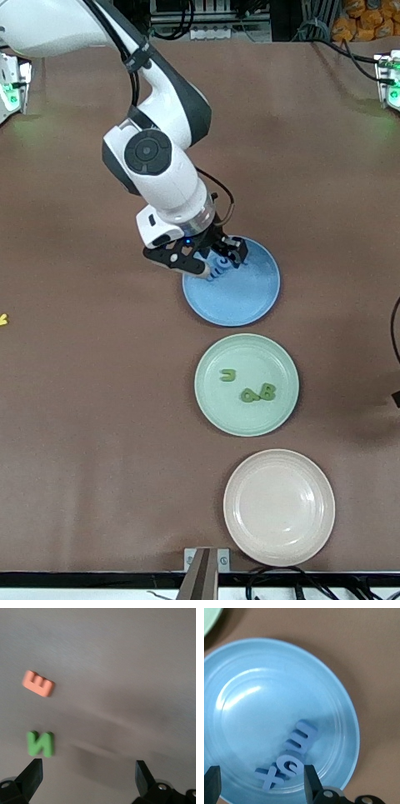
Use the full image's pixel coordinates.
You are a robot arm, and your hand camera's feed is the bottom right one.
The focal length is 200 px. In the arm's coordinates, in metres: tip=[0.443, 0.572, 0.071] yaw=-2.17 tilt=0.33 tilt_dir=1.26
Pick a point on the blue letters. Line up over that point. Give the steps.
Blue letters: pixel (287, 760)
Spot straight below the gripper: (283, 740)
Error right in the picture ≈ 0.006 m
Error up in the picture ≈ -0.019 m
Picture right, in the arm's axes = (cos(yaw), sin(yaw)) = (cos(-2.17), sin(-2.17)) = (-0.564, -0.826)
Picture up, in the arm's axes = (-sin(yaw), cos(yaw)) = (0.826, -0.564)
Move = error right × picture right + error up × picture up = 0.006 × (-0.564, -0.826) + (-0.019) × (0.826, -0.564) = (-0.019, 0.006) m
Target = tip + move = (0.443, 0.572) + (-0.019, 0.006) = (0.424, 0.578) m
Distance to move = √((-0.019)² + 0.006²) = 0.01992 m
Lined up already (within 0.02 m)? 0.01992 < 0.02, so yes
